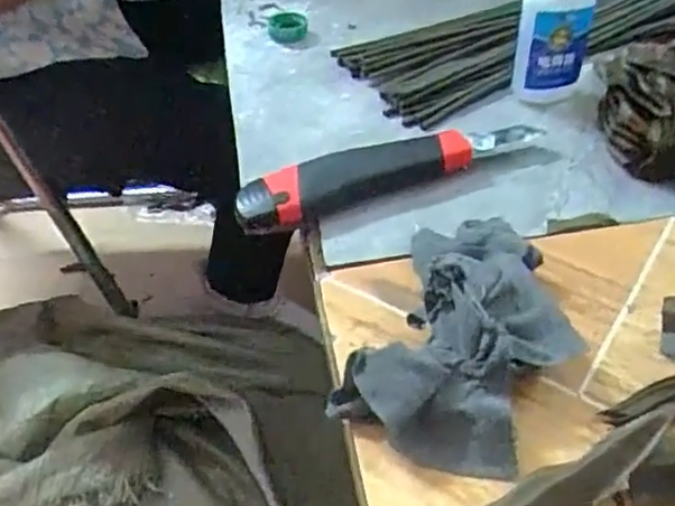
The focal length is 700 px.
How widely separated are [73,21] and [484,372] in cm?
71.8

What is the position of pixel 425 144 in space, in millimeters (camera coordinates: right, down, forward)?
(52, -63, 409)

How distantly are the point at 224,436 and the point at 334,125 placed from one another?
19.56 inches

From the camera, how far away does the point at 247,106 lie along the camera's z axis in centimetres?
48.6

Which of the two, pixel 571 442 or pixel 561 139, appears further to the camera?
pixel 561 139

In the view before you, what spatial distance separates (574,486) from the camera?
0.26m

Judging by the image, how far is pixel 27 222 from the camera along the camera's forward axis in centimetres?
144.1

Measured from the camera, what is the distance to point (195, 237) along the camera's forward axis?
1.39m

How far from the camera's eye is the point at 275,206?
14.98 inches

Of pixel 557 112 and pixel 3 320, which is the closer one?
pixel 557 112

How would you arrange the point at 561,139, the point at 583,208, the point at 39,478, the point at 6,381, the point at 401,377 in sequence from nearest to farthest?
the point at 401,377 < the point at 583,208 < the point at 561,139 < the point at 39,478 < the point at 6,381

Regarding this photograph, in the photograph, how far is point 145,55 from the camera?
0.85 metres

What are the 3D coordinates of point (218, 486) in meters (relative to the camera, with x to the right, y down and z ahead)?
(-0.141, 0.277, 0.828)

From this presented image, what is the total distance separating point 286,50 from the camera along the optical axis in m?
0.53

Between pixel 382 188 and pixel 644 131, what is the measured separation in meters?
0.15

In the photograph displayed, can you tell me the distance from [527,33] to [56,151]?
64.9cm

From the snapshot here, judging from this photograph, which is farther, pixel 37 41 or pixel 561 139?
pixel 37 41

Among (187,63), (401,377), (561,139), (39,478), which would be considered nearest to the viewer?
(401,377)

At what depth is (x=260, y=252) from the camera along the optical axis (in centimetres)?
105.4

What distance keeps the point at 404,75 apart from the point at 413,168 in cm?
10.3

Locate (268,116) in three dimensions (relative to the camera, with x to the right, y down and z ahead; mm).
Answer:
(-47, -93, 476)

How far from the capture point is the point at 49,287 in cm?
137.6

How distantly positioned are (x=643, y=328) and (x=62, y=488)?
0.66 metres
